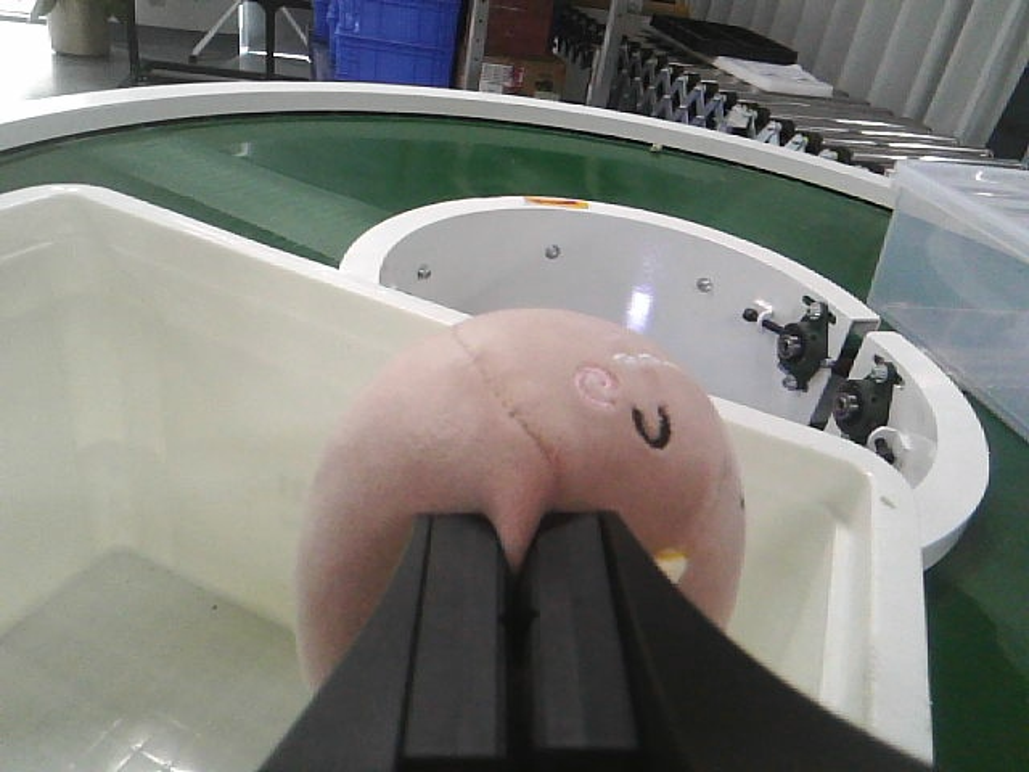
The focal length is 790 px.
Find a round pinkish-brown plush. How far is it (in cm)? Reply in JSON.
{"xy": [516, 417], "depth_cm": 11.6}
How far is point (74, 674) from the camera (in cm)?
40.1
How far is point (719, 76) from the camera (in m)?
2.417
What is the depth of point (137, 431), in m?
0.421
